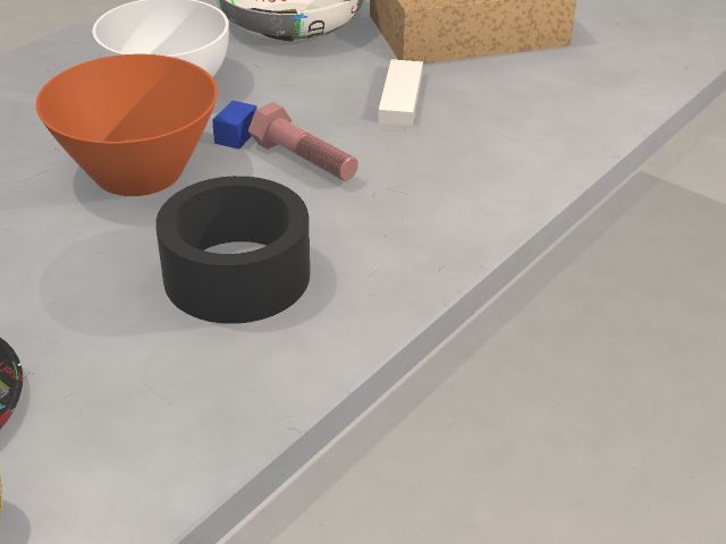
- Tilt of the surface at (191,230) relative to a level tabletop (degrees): 90°
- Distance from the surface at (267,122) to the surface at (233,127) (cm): 3 cm
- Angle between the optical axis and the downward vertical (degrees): 51°
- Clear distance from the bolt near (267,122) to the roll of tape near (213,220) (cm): 7 cm
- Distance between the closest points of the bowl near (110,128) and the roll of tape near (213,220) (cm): 4 cm
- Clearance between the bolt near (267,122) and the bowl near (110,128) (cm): 4 cm
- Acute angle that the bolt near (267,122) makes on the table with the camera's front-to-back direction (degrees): 46°
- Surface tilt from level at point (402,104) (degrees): 0°
